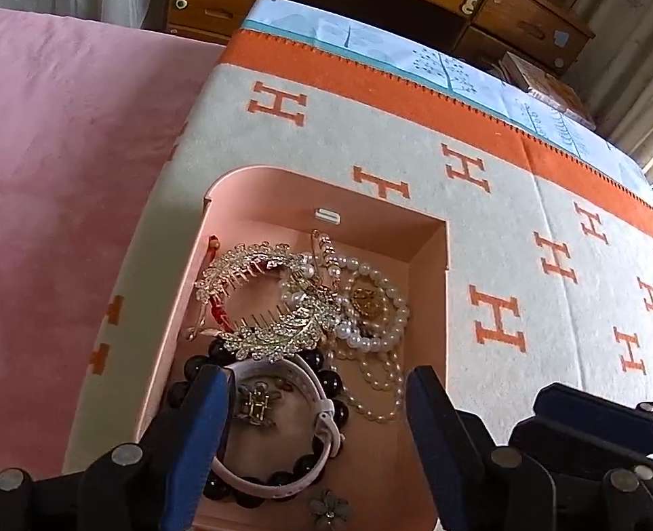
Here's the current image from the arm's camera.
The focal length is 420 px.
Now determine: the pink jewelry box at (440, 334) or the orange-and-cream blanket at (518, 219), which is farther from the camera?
The orange-and-cream blanket
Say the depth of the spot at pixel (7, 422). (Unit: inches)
Approx. 9.5 inches
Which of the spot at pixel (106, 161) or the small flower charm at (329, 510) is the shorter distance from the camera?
The small flower charm at (329, 510)
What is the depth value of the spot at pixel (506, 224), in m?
Approx. 0.335 metres
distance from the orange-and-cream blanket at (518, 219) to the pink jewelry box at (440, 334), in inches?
Approx. 7.8 inches
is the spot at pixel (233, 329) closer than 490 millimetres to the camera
Yes
